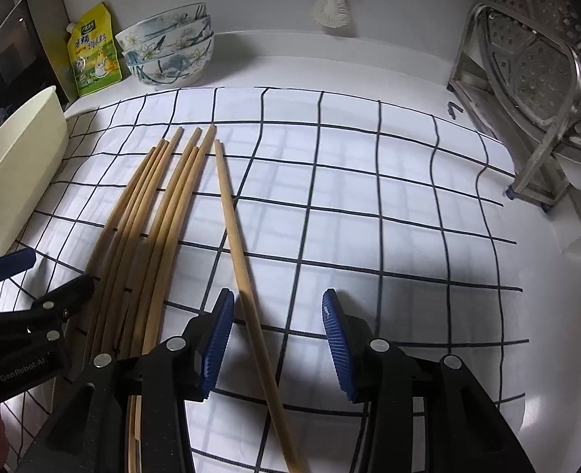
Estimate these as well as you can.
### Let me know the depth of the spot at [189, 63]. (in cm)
Roughly 21.8 cm.

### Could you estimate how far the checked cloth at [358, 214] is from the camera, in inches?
Roughly 6.1 in.

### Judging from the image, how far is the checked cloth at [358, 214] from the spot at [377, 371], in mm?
Roughly 105 mm.

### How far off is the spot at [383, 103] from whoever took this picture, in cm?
Roughly 17.0 cm.

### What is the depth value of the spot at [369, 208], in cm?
Roughly 15.8 cm.

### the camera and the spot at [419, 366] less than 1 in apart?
No.

